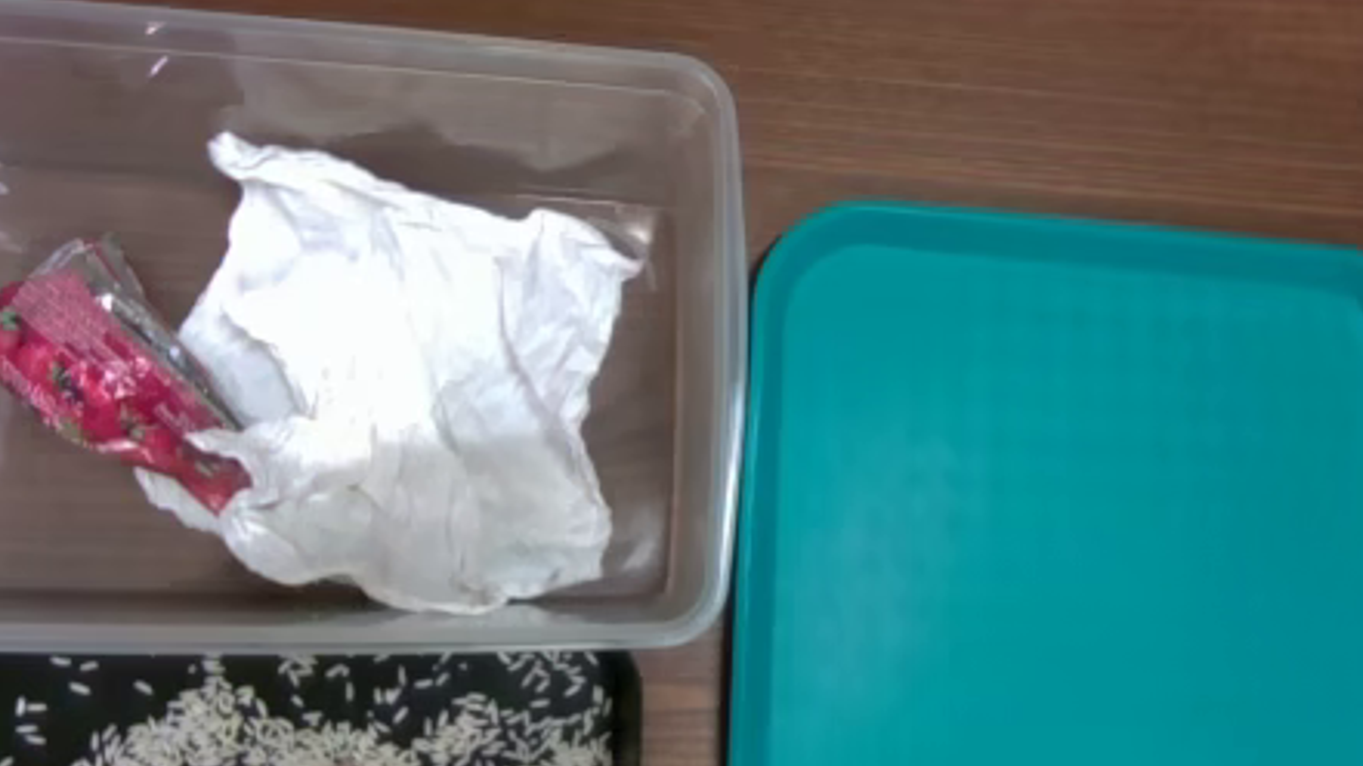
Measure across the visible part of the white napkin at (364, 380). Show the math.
Physical span: about 14.8 cm
Opposite edges: (184, 342), (580, 427)
Span in the image = sqrt((580 - 184)^2 + (427 - 342)^2) = 405 px
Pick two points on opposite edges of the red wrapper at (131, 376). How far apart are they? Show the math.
Physical span: about 4.9 cm
Opposite edges: (55, 428), (178, 345)
Span in the image = sqrt((178 - 55)^2 + (428 - 345)^2) = 148 px
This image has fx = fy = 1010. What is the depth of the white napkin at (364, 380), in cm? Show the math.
Distance = focal length * physical span / span in the image = 1010 * 14.8 / 405 = 36.9 cm
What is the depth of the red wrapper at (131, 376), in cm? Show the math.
Distance = focal length * physical span / span in the image = 1010 * 4.9 / 148 = 33.4 cm
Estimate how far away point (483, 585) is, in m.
0.363
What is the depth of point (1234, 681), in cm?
42.6
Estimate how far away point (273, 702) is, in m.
0.368
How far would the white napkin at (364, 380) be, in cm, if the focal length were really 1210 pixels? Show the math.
Distance = focal length * physical span / span in the image = 1210 * 14.8 / 405 = 44.2 cm
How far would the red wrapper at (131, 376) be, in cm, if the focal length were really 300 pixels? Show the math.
Distance = focal length * physical span / span in the image = 300 * 4.9 / 148 = 9.9 cm
